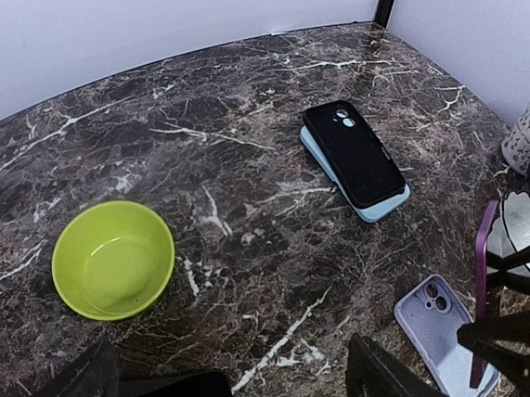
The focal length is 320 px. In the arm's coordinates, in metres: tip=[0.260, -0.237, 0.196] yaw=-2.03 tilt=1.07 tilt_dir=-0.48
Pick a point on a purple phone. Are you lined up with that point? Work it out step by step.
Purple phone: pixel (479, 365)
Where the gripper would land, going straight down: (222, 385)
Gap right in the picture ≈ 0.201 m
Gap up in the picture ≈ -0.020 m (as if seen from straight overhead; perspective puts the point's pixel above the landing spot)
Picture right, in the arm's axes = (cos(yaw), sin(yaw)) = (cos(-2.03), sin(-2.03)) = (-0.443, -0.896)
Picture up, in the arm's axes = (-sin(yaw), cos(yaw)) = (0.896, -0.443)
Move = gap right · picture right + gap up · picture up = 0.201 · (-0.443, -0.896) + (-0.020) · (0.896, -0.443) = (-0.107, -0.171) m
Target = tip + move = (0.260, -0.237) + (-0.107, -0.171) = (0.153, -0.408) m
Distance to move = √((-0.107)² + (-0.171)²) = 0.202 m
Lined up (within 0.02 m)? 0.202 ≥ 0.02, so no
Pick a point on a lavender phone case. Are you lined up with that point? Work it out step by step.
Lavender phone case: pixel (430, 325)
Where the gripper would land, going straight down: (222, 385)
Gap right in the picture ≈ 0.212 m
Gap up in the picture ≈ 0.037 m
Picture right, in the arm's axes = (cos(yaw), sin(yaw)) = (cos(-2.03), sin(-2.03)) = (-0.443, -0.896)
Picture up, in the arm's axes = (-sin(yaw), cos(yaw)) = (0.896, -0.443)
Move = gap right · picture right + gap up · picture up = 0.212 · (-0.443, -0.896) + 0.037 · (0.896, -0.443) = (-0.061, -0.206) m
Target = tip + move = (0.260, -0.237) + (-0.061, -0.206) = (0.199, -0.443) m
Distance to move = √((-0.061)² + (-0.206)²) = 0.215 m
Lined up (within 0.02 m)? 0.215 ≥ 0.02, so no
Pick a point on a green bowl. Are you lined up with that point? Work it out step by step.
Green bowl: pixel (114, 254)
Where the gripper would land, going straight down: (222, 385)
Gap right in the picture ≈ -0.106 m
Gap up in the picture ≈ 0.118 m
Picture right, in the arm's axes = (cos(yaw), sin(yaw)) = (cos(-2.03), sin(-2.03)) = (-0.443, -0.896)
Picture up, in the arm's axes = (-sin(yaw), cos(yaw)) = (0.896, -0.443)
Move = gap right · picture right + gap up · picture up = -0.106 · (-0.443, -0.896) + 0.118 · (0.896, -0.443) = (0.153, 0.043) m
Target = tip + move = (0.260, -0.237) + (0.153, 0.043) = (0.413, -0.194) m
Distance to move = √(0.153² + 0.043²) = 0.159 m
Lined up (within 0.02 m)? 0.159 ≥ 0.02, so no
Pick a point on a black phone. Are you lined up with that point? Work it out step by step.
Black phone: pixel (366, 171)
Where the gripper would land, going straight down: (222, 385)
Gap right in the picture ≈ 0.167 m
Gap up in the picture ≈ 0.218 m
Picture right, in the arm's axes = (cos(yaw), sin(yaw)) = (cos(-2.03), sin(-2.03)) = (-0.443, -0.896)
Picture up, in the arm's axes = (-sin(yaw), cos(yaw)) = (0.896, -0.443)
Move = gap right · picture right + gap up · picture up = 0.167 · (-0.443, -0.896) + 0.218 · (0.896, -0.443) = (0.121, -0.246) m
Target = tip + move = (0.260, -0.237) + (0.121, -0.246) = (0.381, -0.483) m
Distance to move = √(0.121² + (-0.246)²) = 0.274 m
Lined up (within 0.02 m)? 0.274 ≥ 0.02, so no
